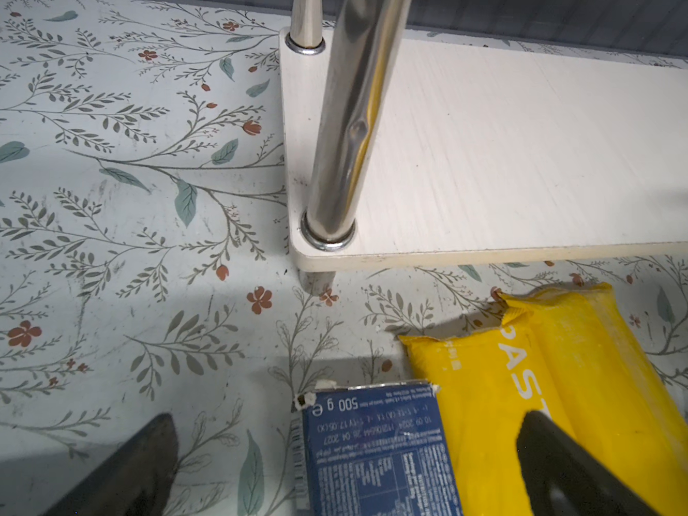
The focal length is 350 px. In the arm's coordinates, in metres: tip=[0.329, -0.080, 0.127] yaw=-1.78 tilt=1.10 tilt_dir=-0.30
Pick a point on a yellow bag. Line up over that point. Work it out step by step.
Yellow bag: pixel (562, 360)
Where the gripper would land: (317, 456)
Error right in the picture ≈ 0.149 m
Error up in the picture ≈ 0.048 m
Picture right, in the arm's axes = (cos(yaw), sin(yaw)) = (cos(-1.78), sin(-1.78)) = (-0.208, -0.978)
Picture up, in the arm's axes = (-sin(yaw), cos(yaw)) = (0.978, -0.208)
Move = error right · picture right + error up · picture up = 0.149 · (-0.208, -0.978) + 0.048 · (0.978, -0.208) = (0.016, -0.156) m
New position = tip + move = (0.329, -0.080) + (0.016, -0.156) = (0.345, -0.236) m
Length of the move = √(0.016² + (-0.156)²) = 0.157 m
Lined up before the move (within 0.02 m)? 0.157 ≥ 0.02, so no
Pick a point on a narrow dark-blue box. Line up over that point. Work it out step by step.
Narrow dark-blue box: pixel (376, 489)
Where the gripper would land: (317, 456)
Error right in the picture ≈ 0.027 m
Error up in the picture ≈ -0.013 m
Picture right, in the arm's axes = (cos(yaw), sin(yaw)) = (cos(-1.78), sin(-1.78)) = (-0.208, -0.978)
Picture up, in the arm's axes = (-sin(yaw), cos(yaw)) = (0.978, -0.208)
Move = error right · picture right + error up · picture up = 0.027 · (-0.208, -0.978) + (-0.013) · (0.978, -0.208) = (-0.018, -0.024) m
New position = tip + move = (0.329, -0.080) + (-0.018, -0.024) = (0.311, -0.104) m
Length of the move = √((-0.018)² + (-0.024)²) = 0.030 m
Lined up before the move (within 0.02 m)? 0.030 ≥ 0.02, so no
